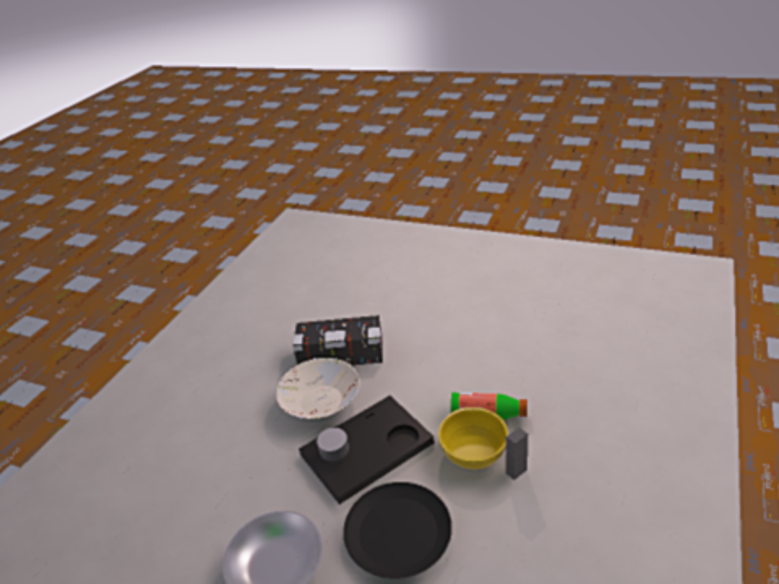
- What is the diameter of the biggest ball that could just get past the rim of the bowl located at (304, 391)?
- 14.7 cm
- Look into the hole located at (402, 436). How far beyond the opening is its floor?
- 1.2 cm
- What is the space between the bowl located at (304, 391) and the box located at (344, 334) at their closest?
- 1.7 cm
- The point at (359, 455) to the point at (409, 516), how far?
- 13.5 cm
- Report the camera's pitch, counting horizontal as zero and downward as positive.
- 36 degrees
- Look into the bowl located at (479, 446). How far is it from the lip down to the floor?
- 4.2 cm
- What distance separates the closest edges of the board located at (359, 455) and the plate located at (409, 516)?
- 1.6 cm
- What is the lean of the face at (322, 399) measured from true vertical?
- 90 degrees
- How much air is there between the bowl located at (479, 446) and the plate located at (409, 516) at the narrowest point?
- 5.6 cm
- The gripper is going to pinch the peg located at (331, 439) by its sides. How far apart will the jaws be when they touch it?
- 4.8 cm
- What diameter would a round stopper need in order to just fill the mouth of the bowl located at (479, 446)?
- 10.3 cm
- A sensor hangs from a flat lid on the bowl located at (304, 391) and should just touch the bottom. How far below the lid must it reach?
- 3.5 cm
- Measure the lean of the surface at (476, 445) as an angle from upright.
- 89 degrees
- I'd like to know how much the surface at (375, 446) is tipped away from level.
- 0 degrees
